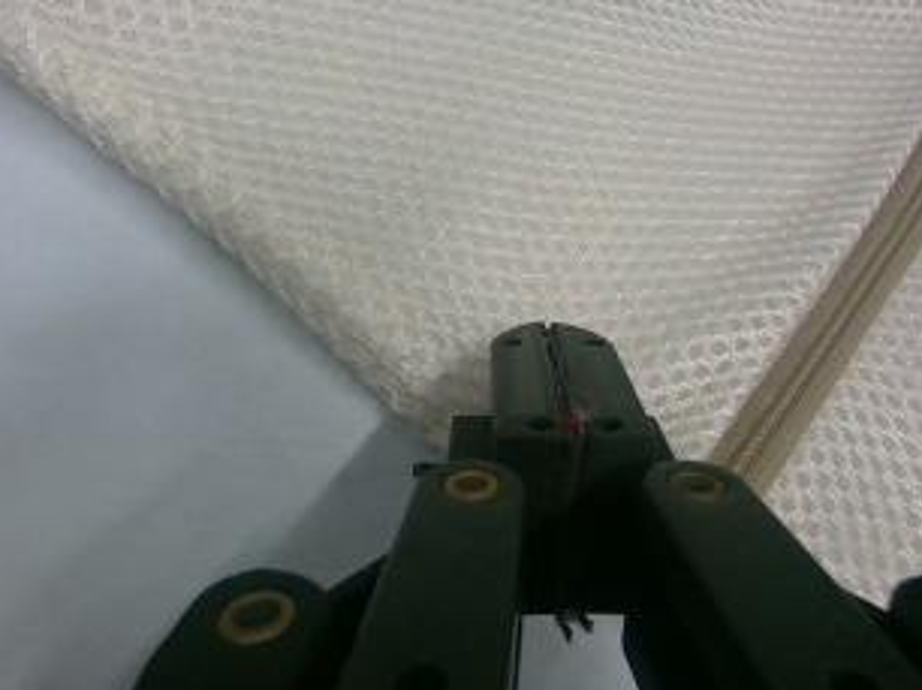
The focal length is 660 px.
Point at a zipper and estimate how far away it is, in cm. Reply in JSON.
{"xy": [887, 257], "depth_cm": 14.2}
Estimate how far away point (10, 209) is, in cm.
10.6
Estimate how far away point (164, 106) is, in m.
0.114
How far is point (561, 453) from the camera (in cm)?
7.6
